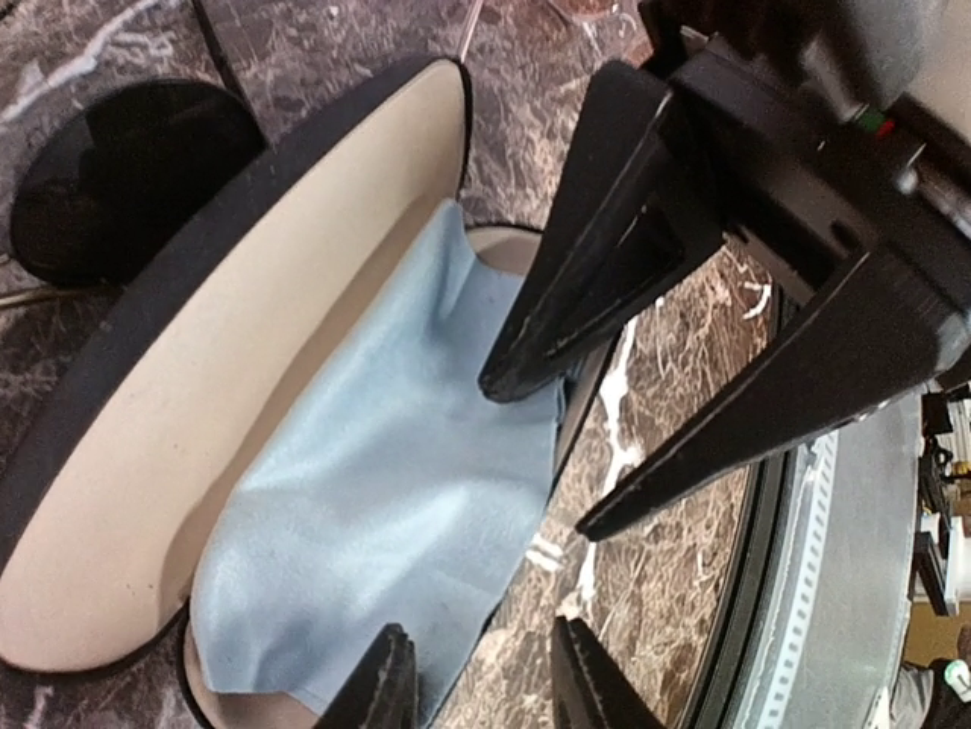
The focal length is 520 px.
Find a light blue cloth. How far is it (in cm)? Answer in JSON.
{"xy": [389, 504], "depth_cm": 10.6}
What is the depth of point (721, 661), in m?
0.211
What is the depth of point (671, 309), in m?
0.228
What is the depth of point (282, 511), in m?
0.102
